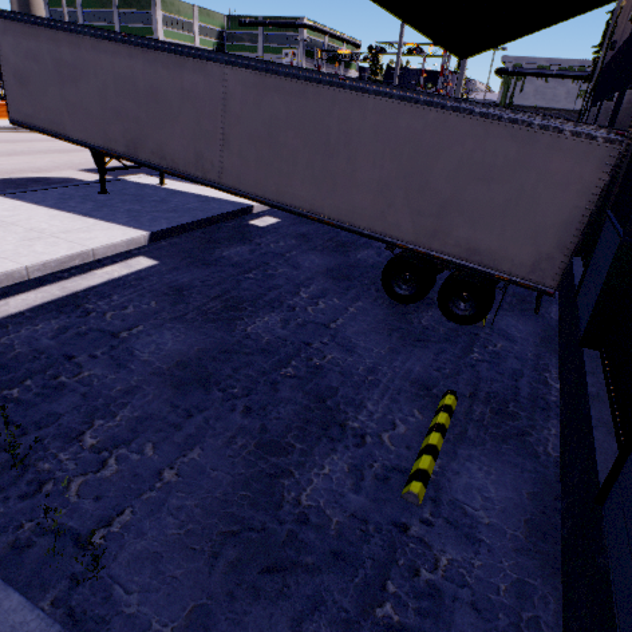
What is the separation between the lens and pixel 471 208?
306 inches

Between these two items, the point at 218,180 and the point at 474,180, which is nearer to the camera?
the point at 474,180

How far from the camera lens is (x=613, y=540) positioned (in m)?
2.94

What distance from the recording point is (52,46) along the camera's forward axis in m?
11.0

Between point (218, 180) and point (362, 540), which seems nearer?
point (362, 540)

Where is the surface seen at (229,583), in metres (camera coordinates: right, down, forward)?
(-0.75, 2.33, 3.79)

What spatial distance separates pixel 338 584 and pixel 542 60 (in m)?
69.2

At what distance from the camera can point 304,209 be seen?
9.41 meters

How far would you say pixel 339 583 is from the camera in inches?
153

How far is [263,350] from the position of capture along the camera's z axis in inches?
276

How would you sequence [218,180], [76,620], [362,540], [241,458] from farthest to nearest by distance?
[218,180] → [241,458] → [362,540] → [76,620]

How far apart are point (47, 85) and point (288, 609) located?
44.6 feet

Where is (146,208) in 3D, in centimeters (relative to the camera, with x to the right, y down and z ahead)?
(-442, -284, 1142)

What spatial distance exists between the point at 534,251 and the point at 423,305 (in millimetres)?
2559

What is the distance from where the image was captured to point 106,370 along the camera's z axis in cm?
609

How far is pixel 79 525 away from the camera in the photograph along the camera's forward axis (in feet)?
13.4

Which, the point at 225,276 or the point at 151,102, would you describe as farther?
the point at 151,102

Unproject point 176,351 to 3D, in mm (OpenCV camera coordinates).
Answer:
(-2137, 538, 6687)

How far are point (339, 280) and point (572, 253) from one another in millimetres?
4743

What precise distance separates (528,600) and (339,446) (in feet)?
7.98

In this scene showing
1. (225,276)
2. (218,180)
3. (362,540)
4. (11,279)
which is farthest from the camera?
(218,180)

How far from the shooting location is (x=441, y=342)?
26.3 feet

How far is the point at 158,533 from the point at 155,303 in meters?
4.64
